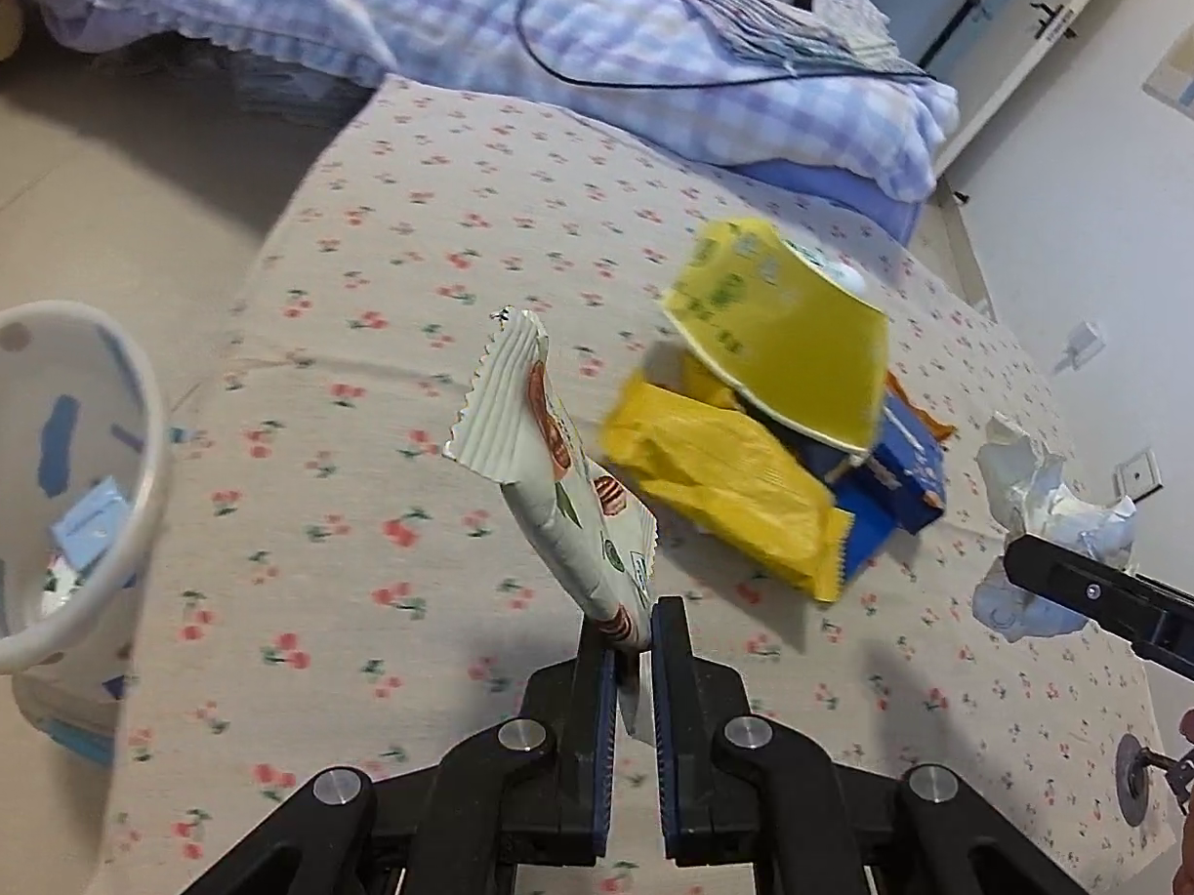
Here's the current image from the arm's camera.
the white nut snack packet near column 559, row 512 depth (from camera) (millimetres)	79
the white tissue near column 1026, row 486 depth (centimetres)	23.6
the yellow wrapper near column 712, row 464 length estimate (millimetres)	122
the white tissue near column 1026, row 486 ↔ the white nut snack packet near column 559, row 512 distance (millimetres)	244
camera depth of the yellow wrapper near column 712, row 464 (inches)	10.3
